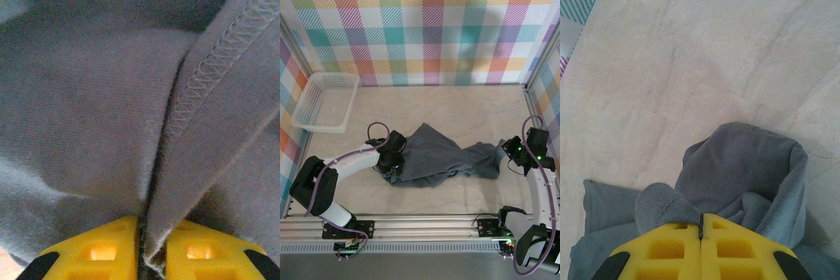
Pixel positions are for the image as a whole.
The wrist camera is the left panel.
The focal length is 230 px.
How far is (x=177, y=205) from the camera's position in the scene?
6.3 cm

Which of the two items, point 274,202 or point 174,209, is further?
point 274,202

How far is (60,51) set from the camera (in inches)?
2.70

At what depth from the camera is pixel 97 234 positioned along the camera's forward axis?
7.4 centimetres

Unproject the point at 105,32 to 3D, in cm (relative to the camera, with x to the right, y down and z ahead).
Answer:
(-1.0, -3.2, 6.9)

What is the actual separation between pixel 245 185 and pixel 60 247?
67 mm

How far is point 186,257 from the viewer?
0.197 feet

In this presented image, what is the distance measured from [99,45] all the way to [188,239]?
64 millimetres

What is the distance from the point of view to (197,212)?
8.7 centimetres

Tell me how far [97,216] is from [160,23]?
70 mm

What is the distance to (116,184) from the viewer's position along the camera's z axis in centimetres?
7.3

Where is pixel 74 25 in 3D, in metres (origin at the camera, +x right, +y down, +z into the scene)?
(-0.020, -0.035, 0.070)

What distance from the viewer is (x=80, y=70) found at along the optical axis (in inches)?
2.62

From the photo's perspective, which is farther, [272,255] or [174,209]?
[272,255]

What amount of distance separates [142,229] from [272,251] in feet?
0.173

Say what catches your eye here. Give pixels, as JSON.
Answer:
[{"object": "stitched hem", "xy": [210, 70]}]

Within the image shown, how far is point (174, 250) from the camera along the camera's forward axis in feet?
0.210
